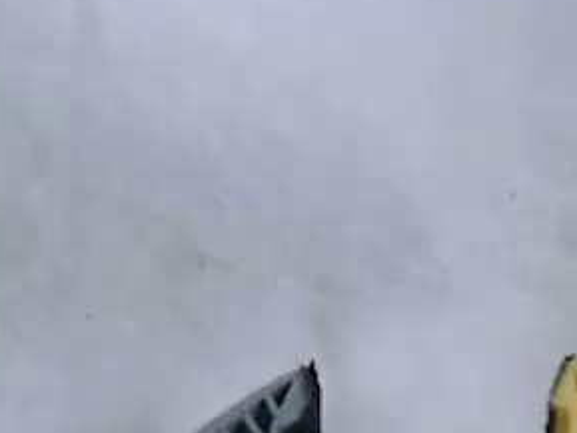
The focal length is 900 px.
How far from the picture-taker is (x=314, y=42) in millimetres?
154

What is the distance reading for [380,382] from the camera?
151 millimetres

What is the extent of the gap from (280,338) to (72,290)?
0.04 metres

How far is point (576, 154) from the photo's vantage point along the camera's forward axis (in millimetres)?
149

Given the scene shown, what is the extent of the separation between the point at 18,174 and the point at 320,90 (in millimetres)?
53

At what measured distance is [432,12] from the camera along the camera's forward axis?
153 mm

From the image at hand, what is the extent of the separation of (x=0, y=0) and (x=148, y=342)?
6.2cm

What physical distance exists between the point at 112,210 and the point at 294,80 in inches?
1.48

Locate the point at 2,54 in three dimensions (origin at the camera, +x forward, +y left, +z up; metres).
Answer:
(0.160, 0.047, 0.027)

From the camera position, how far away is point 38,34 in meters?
0.16

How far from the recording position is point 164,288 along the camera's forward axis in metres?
0.15

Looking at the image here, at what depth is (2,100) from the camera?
159 millimetres

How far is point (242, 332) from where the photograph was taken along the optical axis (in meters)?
0.15

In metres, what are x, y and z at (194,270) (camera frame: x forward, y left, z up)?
(0.155, 0.016, -0.009)

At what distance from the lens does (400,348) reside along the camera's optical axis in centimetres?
15.1

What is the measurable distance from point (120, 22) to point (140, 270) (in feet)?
0.14

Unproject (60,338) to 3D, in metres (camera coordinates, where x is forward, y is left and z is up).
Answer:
(0.157, 0.038, -0.021)
